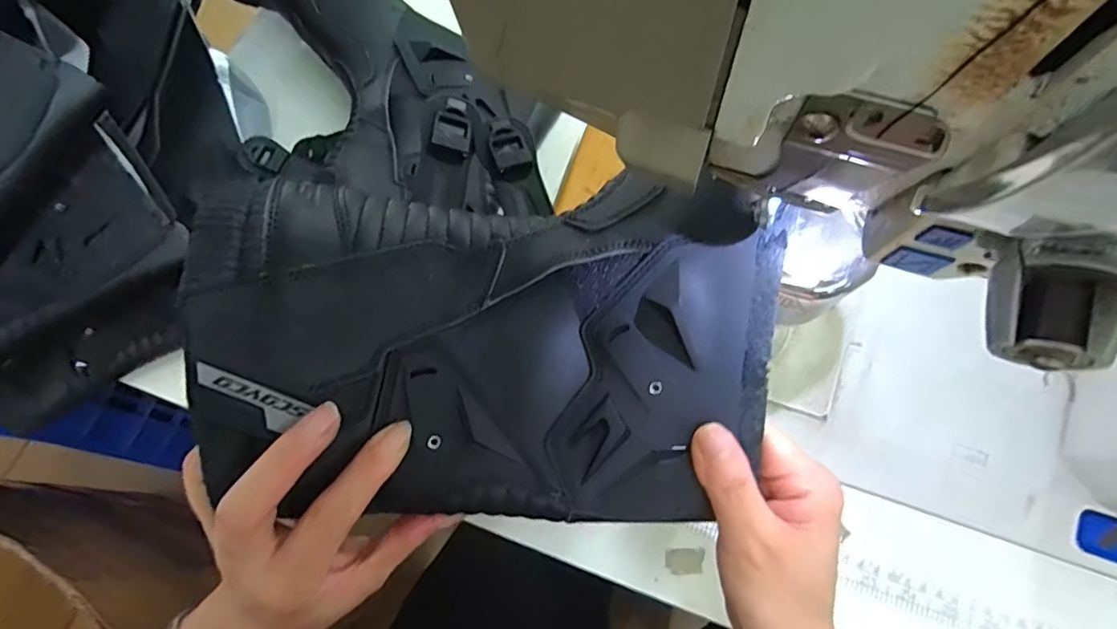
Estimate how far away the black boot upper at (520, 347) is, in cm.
24.1
